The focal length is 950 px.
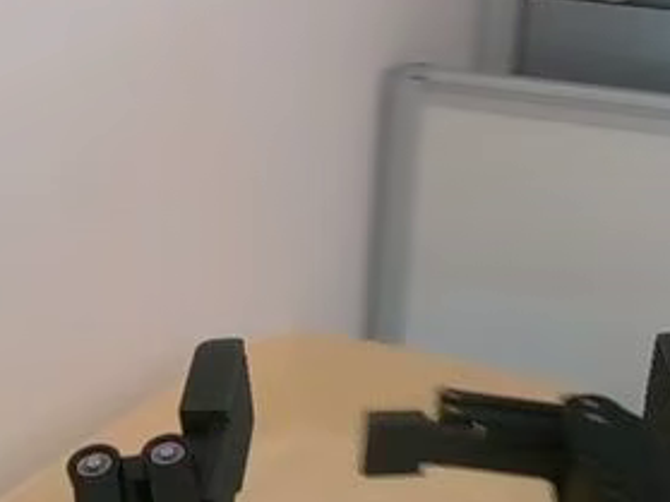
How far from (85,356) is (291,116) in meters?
0.254

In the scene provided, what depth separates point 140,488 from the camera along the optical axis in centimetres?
14.9

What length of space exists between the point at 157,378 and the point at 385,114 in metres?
0.360

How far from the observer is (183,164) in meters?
0.594

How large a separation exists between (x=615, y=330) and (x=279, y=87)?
373 mm

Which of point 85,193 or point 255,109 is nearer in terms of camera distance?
point 85,193

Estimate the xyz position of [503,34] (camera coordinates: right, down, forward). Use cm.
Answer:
(19.1, -24.4, 106.7)

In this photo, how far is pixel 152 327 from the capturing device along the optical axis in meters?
0.593

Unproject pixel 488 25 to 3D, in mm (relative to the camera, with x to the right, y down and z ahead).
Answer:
(175, -256, 1072)

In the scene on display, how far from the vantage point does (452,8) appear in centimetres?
98.1

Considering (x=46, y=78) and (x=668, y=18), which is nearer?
(x=46, y=78)

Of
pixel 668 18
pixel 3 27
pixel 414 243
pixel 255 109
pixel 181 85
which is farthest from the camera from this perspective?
pixel 668 18

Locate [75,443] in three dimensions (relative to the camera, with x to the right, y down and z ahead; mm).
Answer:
(-143, 108, 543)

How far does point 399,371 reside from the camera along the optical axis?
596mm

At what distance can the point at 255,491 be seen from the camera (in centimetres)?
57.7

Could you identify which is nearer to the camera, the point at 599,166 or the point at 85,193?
the point at 85,193

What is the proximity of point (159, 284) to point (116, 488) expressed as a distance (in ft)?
1.476

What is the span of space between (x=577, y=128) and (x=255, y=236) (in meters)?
0.299

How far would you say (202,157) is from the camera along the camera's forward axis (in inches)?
24.09

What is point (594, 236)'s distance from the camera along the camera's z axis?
815 millimetres

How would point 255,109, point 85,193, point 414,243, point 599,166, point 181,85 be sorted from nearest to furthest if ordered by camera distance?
point 85,193, point 181,85, point 255,109, point 599,166, point 414,243

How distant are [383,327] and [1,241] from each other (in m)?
0.498

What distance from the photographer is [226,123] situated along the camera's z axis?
63.2cm
